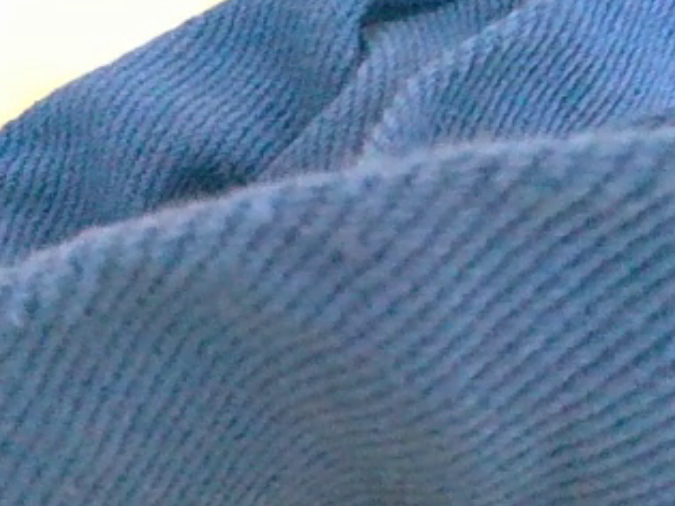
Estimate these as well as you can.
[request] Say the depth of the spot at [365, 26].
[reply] 103 mm from the camera.
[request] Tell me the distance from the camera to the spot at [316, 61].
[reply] It's 100 mm away.
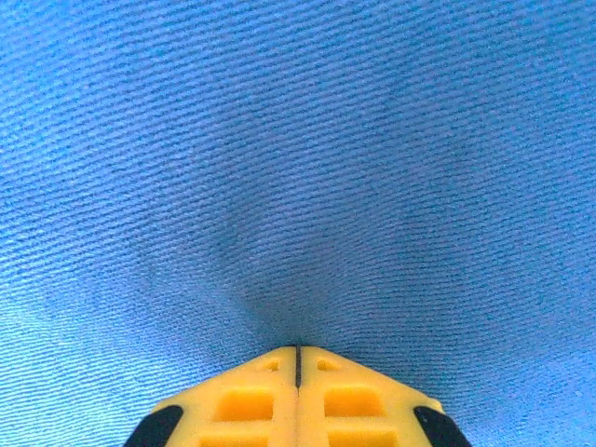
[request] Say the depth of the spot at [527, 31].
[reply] 68 mm from the camera.
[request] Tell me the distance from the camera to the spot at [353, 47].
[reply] It's 70 mm away.
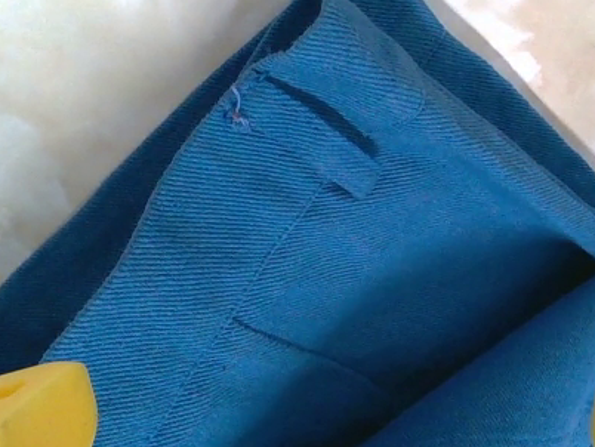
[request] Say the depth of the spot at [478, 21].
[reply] 190 mm from the camera.
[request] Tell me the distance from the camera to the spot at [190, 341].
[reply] It's 167 mm away.
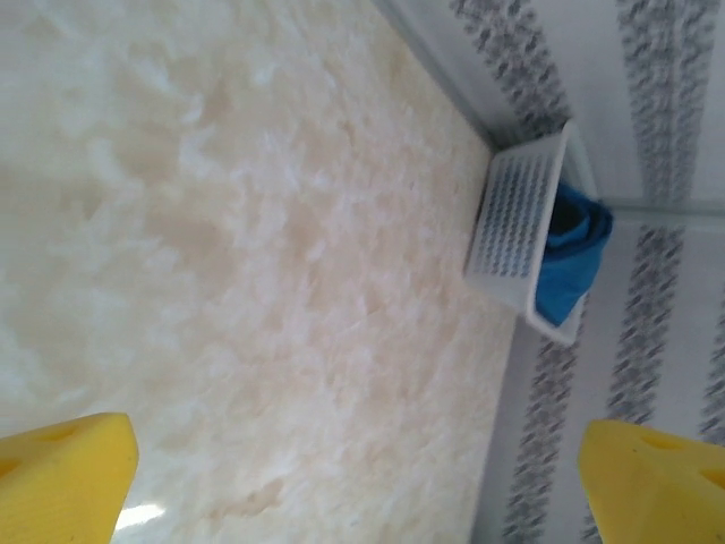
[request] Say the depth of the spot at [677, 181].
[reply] 690 mm from the camera.
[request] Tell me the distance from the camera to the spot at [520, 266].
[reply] It's 559 mm away.
